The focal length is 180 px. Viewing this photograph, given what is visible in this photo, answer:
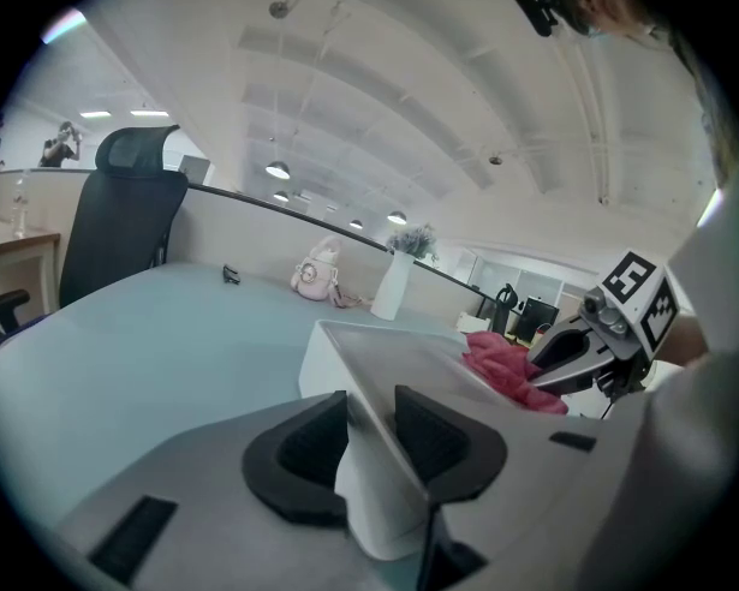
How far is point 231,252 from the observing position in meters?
0.50

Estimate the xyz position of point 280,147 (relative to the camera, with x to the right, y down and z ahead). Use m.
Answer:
(-2.224, -3.751, 3.509)

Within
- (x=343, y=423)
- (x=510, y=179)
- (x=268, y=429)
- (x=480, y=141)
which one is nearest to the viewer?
(x=268, y=429)

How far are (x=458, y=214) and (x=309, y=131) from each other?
3.93 metres

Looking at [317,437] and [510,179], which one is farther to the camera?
[510,179]

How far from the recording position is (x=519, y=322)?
1.68 m

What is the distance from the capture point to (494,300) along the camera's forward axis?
1.25 meters

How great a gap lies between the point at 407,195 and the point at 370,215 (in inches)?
62.74

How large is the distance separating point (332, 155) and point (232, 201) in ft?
15.05

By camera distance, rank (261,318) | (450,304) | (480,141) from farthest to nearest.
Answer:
(480,141)
(450,304)
(261,318)

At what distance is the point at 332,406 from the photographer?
0.08 meters

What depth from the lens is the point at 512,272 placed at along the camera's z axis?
4.23 m

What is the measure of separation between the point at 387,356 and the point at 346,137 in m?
4.60

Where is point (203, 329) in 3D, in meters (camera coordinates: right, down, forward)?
(-0.247, 0.051, 0.210)

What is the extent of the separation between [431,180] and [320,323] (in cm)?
484.8

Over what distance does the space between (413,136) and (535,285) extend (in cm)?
455.2

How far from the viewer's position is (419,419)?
7.6cm

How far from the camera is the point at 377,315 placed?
615 mm

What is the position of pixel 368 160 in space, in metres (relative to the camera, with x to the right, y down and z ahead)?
(-0.018, -3.217, 3.709)

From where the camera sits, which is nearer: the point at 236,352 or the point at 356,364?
the point at 356,364

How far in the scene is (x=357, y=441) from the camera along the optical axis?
96 mm

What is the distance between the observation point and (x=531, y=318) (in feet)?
5.12

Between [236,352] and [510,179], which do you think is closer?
[236,352]
